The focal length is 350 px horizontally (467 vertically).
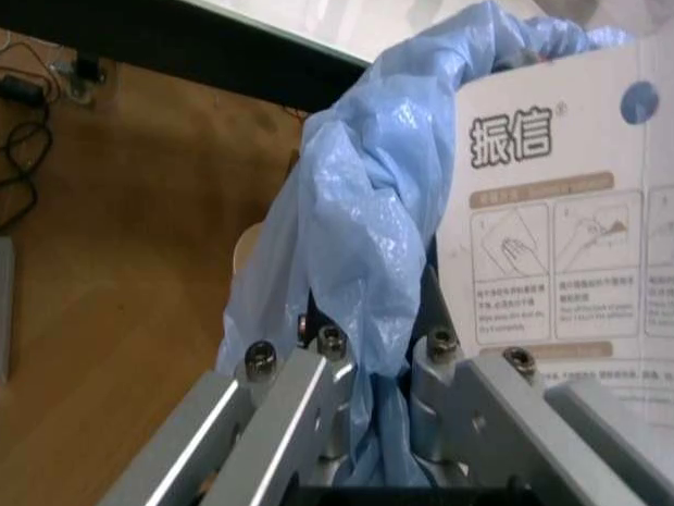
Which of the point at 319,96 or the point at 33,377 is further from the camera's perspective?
the point at 33,377

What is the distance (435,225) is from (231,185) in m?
1.172

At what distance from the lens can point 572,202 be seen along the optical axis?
105 millimetres

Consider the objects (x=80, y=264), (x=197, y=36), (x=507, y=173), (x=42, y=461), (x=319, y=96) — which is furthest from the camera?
(x=80, y=264)

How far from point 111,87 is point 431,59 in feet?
4.553

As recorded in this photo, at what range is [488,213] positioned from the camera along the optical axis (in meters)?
0.114

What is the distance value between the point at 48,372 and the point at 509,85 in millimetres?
935

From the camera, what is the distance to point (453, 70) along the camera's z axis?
0.390ft

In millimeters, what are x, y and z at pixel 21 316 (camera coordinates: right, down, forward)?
(-688, 103, 761)

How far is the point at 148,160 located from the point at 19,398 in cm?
60.3

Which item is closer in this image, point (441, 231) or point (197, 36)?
point (441, 231)

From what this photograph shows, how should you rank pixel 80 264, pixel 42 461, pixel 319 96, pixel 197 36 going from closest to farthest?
pixel 197 36, pixel 319 96, pixel 42 461, pixel 80 264

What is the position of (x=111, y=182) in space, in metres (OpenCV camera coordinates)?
(-0.653, -0.154, 1.013)

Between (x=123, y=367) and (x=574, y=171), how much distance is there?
2.994ft

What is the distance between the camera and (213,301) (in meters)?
0.969

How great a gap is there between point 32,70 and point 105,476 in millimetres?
971

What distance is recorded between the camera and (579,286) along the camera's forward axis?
10.6cm

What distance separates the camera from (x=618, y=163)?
10.3cm

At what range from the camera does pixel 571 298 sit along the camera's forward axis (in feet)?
0.350

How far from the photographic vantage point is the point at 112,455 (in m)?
0.711

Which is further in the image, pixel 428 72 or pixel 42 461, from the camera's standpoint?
pixel 42 461

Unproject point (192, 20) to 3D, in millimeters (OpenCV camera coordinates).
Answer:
(-79, -96, 192)

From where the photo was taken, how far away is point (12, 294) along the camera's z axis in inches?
29.68
